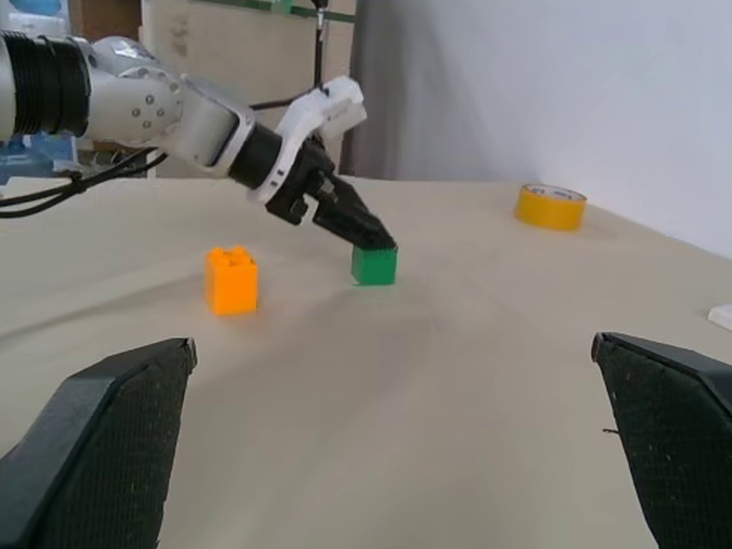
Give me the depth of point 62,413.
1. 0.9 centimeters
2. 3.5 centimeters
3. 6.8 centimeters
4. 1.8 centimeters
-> 3
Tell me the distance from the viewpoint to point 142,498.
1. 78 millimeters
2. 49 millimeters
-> 1
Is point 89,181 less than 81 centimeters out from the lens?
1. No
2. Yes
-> 2
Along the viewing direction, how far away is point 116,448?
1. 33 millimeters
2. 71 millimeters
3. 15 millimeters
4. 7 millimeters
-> 2
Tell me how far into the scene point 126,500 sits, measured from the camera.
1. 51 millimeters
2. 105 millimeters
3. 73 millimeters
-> 3
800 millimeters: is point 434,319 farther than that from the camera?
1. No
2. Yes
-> 1
